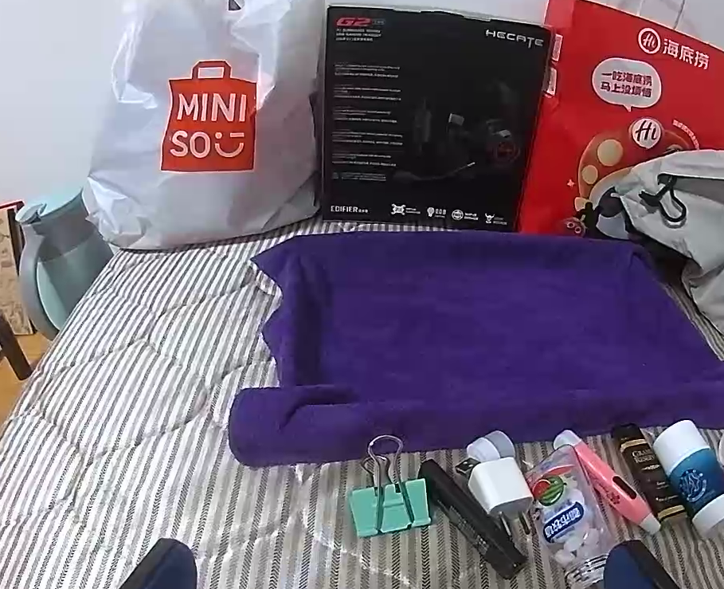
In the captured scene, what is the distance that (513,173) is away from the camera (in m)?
0.489

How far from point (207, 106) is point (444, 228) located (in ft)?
0.914

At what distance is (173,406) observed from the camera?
0.320 m

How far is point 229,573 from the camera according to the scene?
22.0 cm

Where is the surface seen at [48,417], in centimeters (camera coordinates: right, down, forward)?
(-24.1, 7.8, 30.9)

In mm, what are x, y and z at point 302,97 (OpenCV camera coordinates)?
(-58, -188, 436)

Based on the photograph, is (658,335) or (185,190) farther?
(185,190)

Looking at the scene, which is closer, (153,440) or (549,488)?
(549,488)

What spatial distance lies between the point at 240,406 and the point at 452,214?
1.127 feet

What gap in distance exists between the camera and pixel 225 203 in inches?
17.91

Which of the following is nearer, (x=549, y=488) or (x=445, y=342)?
(x=549, y=488)

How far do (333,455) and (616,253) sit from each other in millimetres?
350

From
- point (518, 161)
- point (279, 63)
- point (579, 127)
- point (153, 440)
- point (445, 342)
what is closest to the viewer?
point (153, 440)

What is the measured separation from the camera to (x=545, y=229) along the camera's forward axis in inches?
19.79

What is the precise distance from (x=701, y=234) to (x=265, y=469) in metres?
0.423

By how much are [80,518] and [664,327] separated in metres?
0.478

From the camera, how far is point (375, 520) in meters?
0.239

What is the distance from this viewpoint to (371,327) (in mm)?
378

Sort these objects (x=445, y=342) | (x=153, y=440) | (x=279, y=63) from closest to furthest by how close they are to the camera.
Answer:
(x=153, y=440), (x=445, y=342), (x=279, y=63)

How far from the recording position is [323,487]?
266mm

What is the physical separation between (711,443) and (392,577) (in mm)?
262

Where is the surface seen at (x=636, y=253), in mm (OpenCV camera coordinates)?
(272, -53, 438)

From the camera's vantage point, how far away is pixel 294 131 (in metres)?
0.454
